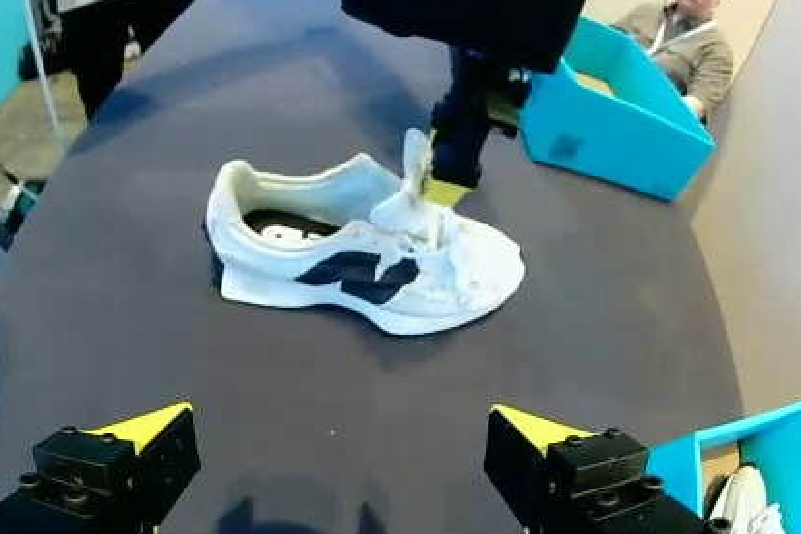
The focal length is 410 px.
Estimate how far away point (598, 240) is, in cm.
45.7
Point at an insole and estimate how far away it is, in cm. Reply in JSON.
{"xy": [287, 229], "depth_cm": 36.3}
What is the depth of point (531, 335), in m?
0.376
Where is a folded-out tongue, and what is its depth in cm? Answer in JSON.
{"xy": [403, 213], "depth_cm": 30.2}
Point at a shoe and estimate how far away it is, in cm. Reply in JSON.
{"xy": [347, 235], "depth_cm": 29.6}
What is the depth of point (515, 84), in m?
0.175
